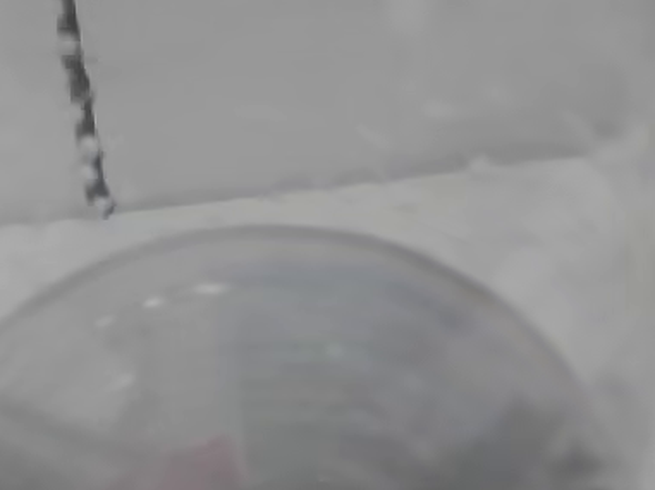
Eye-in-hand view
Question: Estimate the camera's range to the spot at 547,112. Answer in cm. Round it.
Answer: 38 cm.

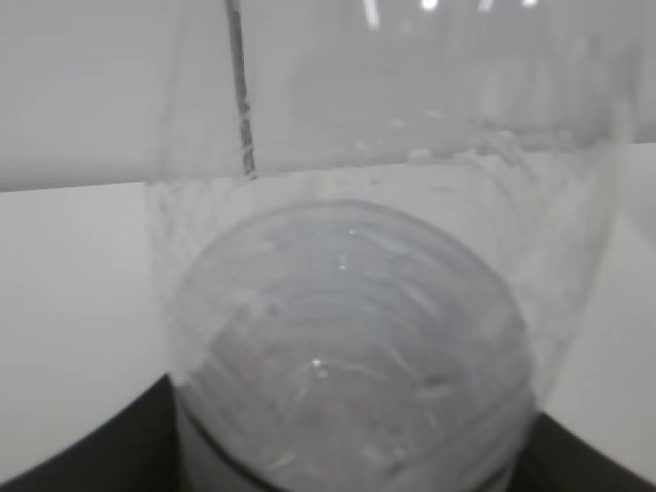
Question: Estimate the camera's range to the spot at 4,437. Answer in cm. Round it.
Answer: 20 cm.

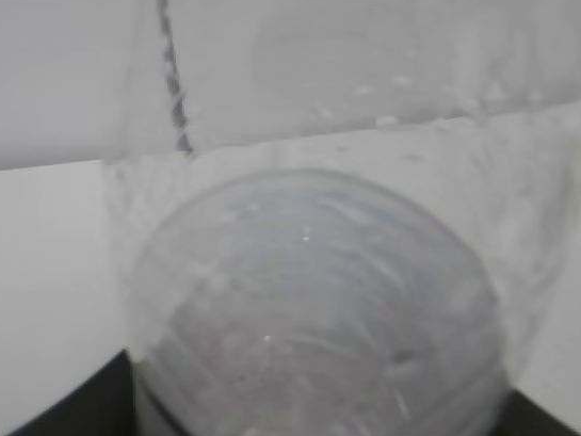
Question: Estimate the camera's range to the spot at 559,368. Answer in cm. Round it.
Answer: 21 cm.

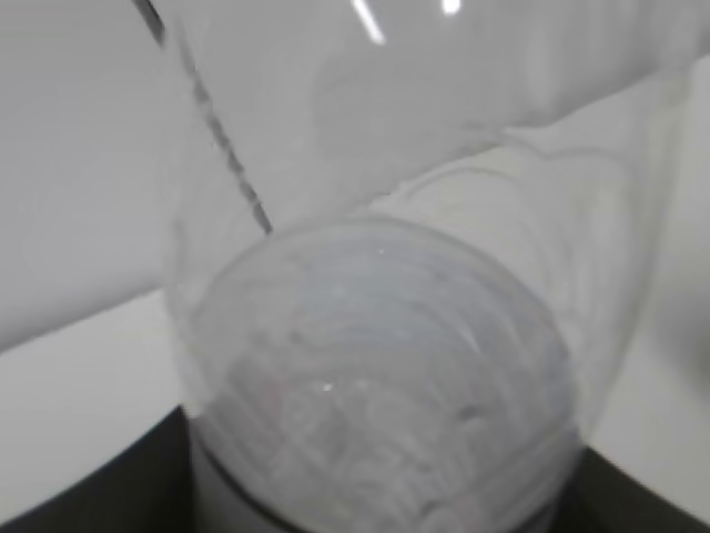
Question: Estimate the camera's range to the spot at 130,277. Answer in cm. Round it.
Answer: 38 cm.

